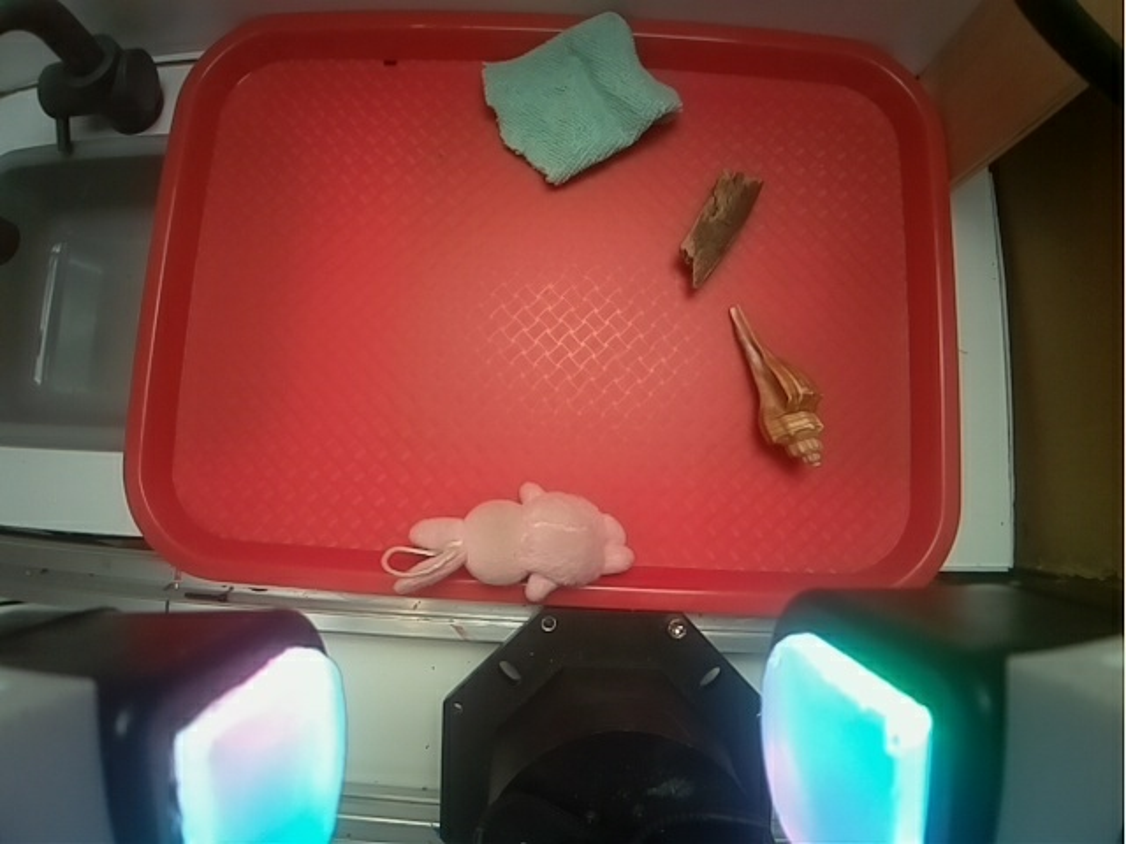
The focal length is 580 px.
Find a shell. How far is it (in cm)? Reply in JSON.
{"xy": [782, 391], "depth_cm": 26.9}
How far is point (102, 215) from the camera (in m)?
0.32
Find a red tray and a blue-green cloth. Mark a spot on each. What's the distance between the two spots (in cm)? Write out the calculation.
Red tray: at (352, 315), depth ≈ 30.0 cm
Blue-green cloth: at (576, 99), depth ≈ 29.5 cm
Difference across the image ≈ 16.1 cm
Depth difference = 30.0 − 29.5 = 0.5 cm
Distance = √(difference across the image² + depth difference²) = √(16.1² + 0.5²) = 16.1 cm
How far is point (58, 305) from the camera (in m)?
0.32
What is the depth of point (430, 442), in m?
0.29
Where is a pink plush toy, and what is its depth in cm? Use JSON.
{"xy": [525, 538], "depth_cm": 25.1}
